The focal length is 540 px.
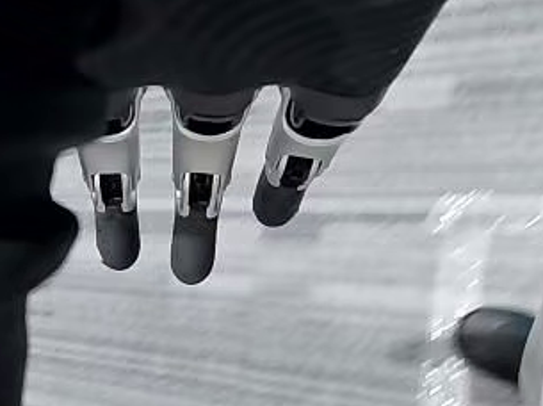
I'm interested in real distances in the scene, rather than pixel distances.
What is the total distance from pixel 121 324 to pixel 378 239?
0.31 metres

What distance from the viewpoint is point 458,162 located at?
22.37 inches

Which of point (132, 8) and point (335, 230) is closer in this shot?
point (132, 8)

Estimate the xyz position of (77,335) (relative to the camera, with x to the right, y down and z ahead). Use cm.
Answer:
(-24.2, 16.5, 63.2)

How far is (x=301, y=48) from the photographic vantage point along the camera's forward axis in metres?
0.08

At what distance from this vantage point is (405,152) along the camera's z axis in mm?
584

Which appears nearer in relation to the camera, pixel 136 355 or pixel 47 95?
pixel 47 95

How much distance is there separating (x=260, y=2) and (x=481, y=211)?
520mm

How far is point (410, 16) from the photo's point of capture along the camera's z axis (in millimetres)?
83

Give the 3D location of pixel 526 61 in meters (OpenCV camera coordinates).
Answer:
(0.224, -0.123, 0.577)

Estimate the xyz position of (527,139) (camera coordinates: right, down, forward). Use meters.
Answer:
(0.223, -0.051, 0.557)

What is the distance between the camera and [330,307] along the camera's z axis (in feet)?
1.85

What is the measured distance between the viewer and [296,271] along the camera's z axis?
58.2 centimetres

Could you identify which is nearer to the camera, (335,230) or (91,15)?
(91,15)

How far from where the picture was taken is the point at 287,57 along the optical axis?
83mm

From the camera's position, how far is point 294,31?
0.249 feet

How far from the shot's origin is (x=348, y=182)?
1.943ft

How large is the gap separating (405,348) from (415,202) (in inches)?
5.58

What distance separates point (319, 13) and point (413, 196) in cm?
51.4

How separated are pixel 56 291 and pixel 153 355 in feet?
0.55

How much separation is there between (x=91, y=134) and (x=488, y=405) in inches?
20.93
